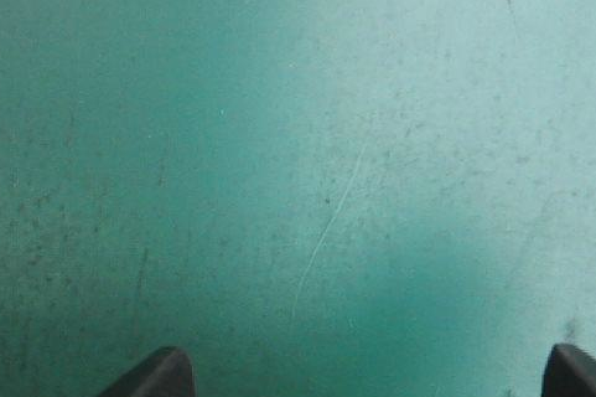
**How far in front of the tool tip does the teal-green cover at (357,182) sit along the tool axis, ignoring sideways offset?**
161 millimeters more.

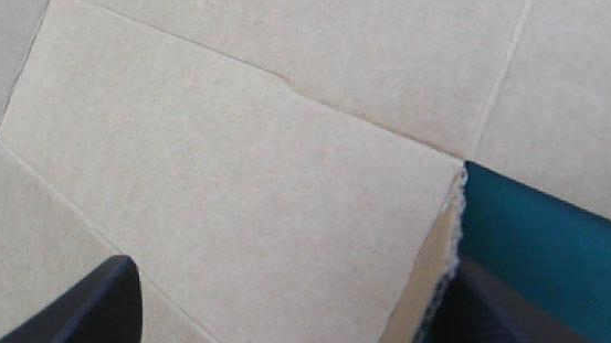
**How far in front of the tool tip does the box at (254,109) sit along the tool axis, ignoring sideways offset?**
115 millimeters more.

